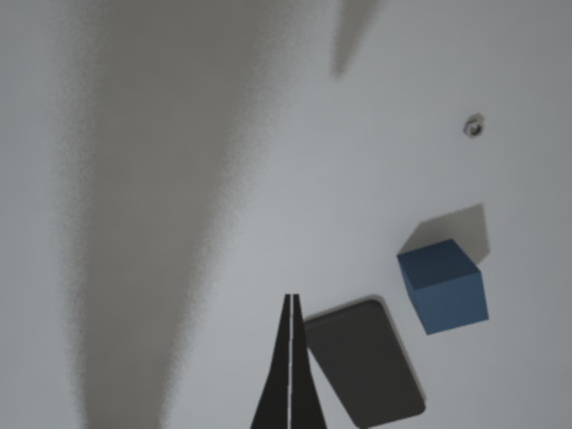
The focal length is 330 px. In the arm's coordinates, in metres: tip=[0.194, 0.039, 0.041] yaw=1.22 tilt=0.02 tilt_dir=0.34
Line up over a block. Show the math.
Block: pixel (444, 286)
Where the gripper would land: (291, 200)
Gap right in the image ≈ 0.096 m
Gap up in the image ≈ -0.038 m
Image right, in the arm's axes = (cos(yaw), sin(yaw)) = (cos(1.22), sin(1.22)) = (0.344, 0.939)
Image up, in the arm's axes = (-sin(yaw), cos(yaw)) = (-0.939, 0.344)
Move = gap right × image right + gap up × image up = 0.096 × (0.344, 0.939) + (-0.038) × (-0.939, 0.344) = (0.069, 0.077) m
Target = tip + move = (0.194, 0.039) + (0.069, 0.077) = (0.263, 0.116) m
Length of the move = √(0.069² + 0.077²) = 0.103 m
Lined up before the move (within 0.02 m)? 0.103 ≥ 0.02, so no
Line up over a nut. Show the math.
Nut: pixel (478, 130)
Where the gripper would land: (291, 200)
Gap right in the image ≈ 0.113 m
Gap up in the image ≈ 0.051 m
Image right, in the arm's axes = (cos(yaw), sin(yaw)) = (cos(1.22), sin(1.22)) = (0.344, 0.939)
Image up, in the arm's axes = (-sin(yaw), cos(yaw)) = (-0.939, 0.344)
Move = gap right × image right + gap up × image up = 0.113 × (0.344, 0.939) + 0.051 × (-0.939, 0.344) = (-0.009, 0.124) m
Target = tip + move = (0.194, 0.039) + (-0.009, 0.124) = (0.185, 0.163) m
Length of the move = √((-0.009)² + 0.124²) = 0.124 m
Lined up before the move (within 0.02 m)? 0.124 ≥ 0.02, so no
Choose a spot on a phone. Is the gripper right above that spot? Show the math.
Phone: pixel (364, 364)
Where the gripper would land: (291, 200)
Gap right in the image ≈ 0.066 m
Gap up in the image ≈ -0.148 m
Image right, in the arm's axes = (cos(yaw), sin(yaw)) = (cos(1.22), sin(1.22)) = (0.344, 0.939)
Image up, in the arm's axes = (-sin(yaw), cos(yaw)) = (-0.939, 0.344)
Move = gap right × image right + gap up × image up = 0.066 × (0.344, 0.939) + (-0.148) × (-0.939, 0.344) = (0.162, 0.011) m
Target = tip + move = (0.194, 0.039) + (0.162, 0.011) = (0.356, 0.050) m
Length of the move = √(0.162² + 0.011²) = 0.162 m
Lined up (within 0.02 m)? 0.162 ≥ 0.02, so no
